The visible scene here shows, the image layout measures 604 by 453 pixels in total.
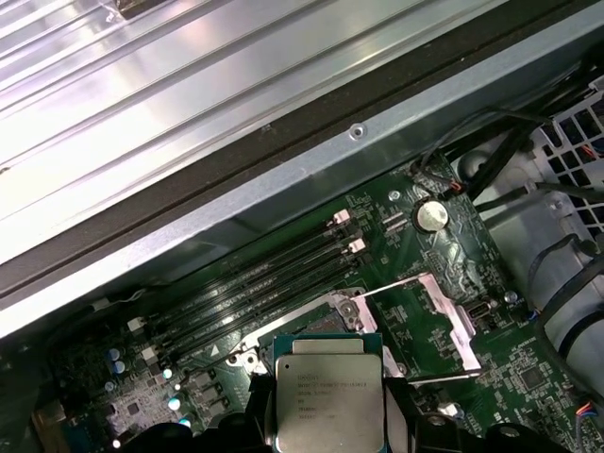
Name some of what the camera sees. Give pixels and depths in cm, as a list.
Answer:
- cpu cover (452,311): 19.6 cm

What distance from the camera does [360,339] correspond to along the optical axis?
15.5 centimetres

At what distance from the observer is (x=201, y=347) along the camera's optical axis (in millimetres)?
248

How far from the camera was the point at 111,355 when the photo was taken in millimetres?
243

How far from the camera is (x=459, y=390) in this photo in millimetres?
242

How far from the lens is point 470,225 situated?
24.9 cm

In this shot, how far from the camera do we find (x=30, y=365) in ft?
0.671

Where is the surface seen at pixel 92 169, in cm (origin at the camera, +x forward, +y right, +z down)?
(28.7, -16.1, -4.8)

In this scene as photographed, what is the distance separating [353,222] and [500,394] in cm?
14.7

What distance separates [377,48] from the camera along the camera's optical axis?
0.285 meters

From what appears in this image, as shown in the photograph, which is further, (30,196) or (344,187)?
(30,196)

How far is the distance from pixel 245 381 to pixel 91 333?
11.0cm

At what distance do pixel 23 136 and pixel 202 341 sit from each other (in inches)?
8.54

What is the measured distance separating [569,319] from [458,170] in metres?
0.128

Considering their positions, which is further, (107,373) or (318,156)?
(107,373)

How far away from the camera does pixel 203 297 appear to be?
0.251 meters

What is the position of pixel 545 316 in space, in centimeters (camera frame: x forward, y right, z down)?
(21.5, 14.2, 4.9)
